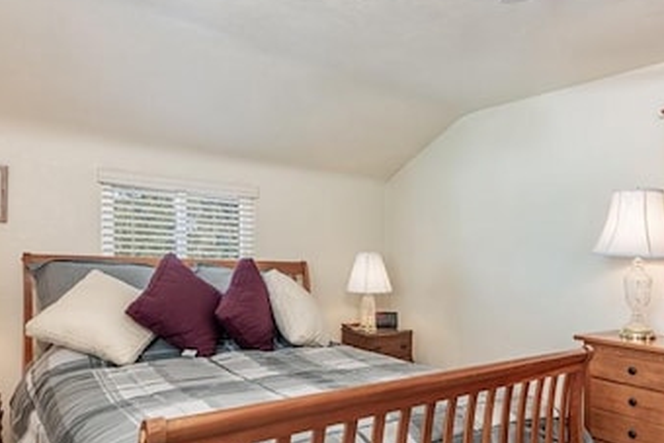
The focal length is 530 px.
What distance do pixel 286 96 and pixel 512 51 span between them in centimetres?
145

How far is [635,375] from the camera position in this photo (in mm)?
2219

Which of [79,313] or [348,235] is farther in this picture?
[348,235]

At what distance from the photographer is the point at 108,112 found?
3400 millimetres

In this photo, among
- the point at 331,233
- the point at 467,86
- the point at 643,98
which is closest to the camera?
the point at 643,98

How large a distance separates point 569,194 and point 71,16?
111 inches

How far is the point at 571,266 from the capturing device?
3.10m

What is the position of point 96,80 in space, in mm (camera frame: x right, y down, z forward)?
(-1223, -742, 3159)

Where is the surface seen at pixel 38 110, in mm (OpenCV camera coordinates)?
(-1590, -602, 3312)

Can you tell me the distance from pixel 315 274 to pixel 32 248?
74.7 inches

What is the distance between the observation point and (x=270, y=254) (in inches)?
164

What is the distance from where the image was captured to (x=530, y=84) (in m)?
3.24

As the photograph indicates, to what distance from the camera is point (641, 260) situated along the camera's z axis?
259 centimetres

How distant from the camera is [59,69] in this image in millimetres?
3053

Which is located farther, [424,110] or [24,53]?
[424,110]

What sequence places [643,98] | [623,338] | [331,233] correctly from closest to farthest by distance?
1. [623,338]
2. [643,98]
3. [331,233]

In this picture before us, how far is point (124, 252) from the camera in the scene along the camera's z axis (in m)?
3.67

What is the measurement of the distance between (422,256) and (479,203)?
0.74m

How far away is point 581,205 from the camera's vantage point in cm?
308

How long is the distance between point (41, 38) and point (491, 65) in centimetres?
229

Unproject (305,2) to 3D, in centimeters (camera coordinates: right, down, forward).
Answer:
(-9, -96, 246)

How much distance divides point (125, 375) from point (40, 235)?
1337 mm

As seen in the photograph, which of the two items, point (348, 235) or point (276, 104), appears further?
point (348, 235)
